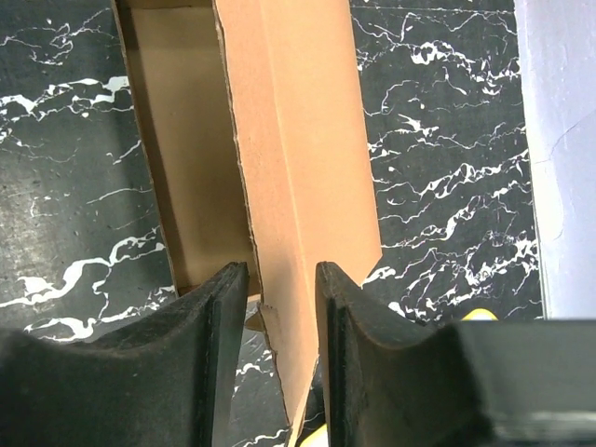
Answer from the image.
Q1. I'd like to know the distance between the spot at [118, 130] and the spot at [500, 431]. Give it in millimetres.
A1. Roughly 336 millimetres

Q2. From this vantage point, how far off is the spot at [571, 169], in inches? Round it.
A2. Roughly 20 inches

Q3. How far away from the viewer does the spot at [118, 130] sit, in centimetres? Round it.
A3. Roughly 30 centimetres

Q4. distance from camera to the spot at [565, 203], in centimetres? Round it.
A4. Roughly 54 centimetres

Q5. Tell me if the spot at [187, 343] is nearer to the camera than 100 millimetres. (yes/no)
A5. Yes

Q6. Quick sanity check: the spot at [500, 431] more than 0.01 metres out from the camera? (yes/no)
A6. Yes

